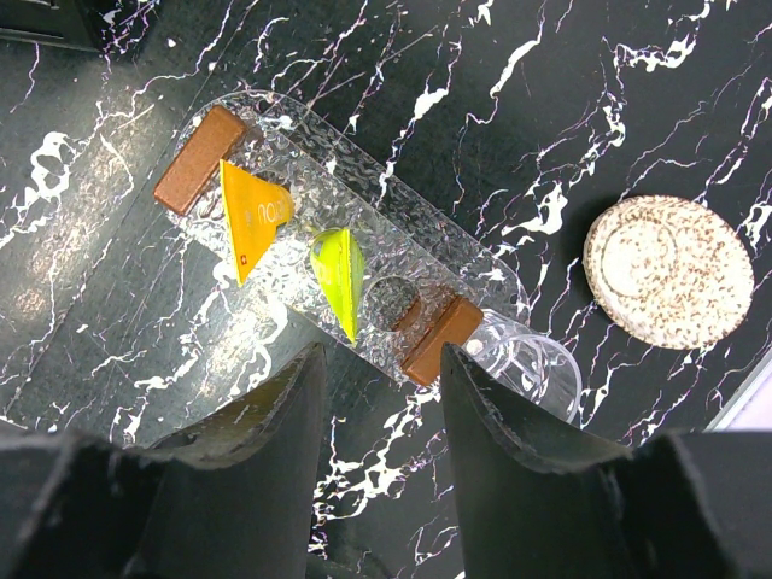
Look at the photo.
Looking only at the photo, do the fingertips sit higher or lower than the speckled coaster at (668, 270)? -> lower
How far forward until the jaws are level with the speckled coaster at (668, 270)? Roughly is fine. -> 7in
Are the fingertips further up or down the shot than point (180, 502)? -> up
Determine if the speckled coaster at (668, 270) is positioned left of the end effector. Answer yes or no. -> no
